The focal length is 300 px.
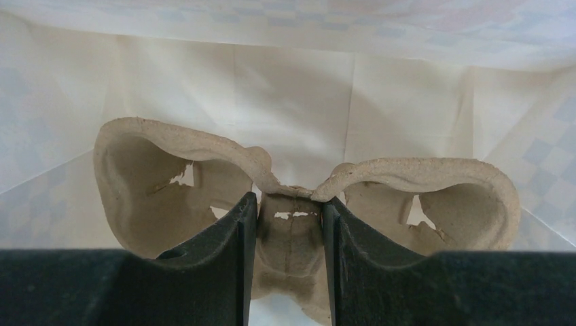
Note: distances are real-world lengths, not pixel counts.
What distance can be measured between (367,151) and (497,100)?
11.9 cm

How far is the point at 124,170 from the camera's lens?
5.97 inches

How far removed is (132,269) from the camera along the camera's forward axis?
3.8cm

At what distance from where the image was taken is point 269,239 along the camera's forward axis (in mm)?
133

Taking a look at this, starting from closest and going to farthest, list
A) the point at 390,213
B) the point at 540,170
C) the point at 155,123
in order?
the point at 155,123 < the point at 390,213 < the point at 540,170

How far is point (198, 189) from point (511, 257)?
0.185m

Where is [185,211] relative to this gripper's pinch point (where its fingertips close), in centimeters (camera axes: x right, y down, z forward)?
(-6.9, 1.3, 4.3)

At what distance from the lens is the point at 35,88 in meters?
0.243

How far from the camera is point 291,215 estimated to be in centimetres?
13.2

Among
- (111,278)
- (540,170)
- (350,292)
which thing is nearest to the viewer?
(111,278)

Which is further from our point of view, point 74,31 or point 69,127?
point 69,127

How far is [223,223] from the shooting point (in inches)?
3.97

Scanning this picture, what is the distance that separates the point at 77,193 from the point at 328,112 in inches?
9.62

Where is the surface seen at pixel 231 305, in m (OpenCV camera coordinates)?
(-0.017, 0.039, 0.082)

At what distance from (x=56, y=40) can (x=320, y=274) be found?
267 millimetres

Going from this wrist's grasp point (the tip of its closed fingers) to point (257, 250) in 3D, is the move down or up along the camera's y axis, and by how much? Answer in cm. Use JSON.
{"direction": "down", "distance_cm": 2.3}

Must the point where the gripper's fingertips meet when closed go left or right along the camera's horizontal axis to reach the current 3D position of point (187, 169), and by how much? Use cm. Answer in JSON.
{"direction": "left", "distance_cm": 6.7}

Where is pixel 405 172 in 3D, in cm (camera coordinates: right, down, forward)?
(4.6, 0.2, 12.2)

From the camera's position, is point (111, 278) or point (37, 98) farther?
point (37, 98)

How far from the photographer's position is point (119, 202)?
0.156 meters

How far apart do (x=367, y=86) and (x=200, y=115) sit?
0.473 feet

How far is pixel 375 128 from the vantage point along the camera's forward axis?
0.851ft

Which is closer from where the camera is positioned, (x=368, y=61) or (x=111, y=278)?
(x=111, y=278)

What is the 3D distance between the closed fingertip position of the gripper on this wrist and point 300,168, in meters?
0.122

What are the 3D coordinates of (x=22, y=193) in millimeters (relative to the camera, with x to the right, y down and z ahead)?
(-248, 23, 267)

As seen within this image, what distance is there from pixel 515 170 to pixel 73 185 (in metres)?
0.396

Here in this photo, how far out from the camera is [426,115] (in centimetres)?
25.6
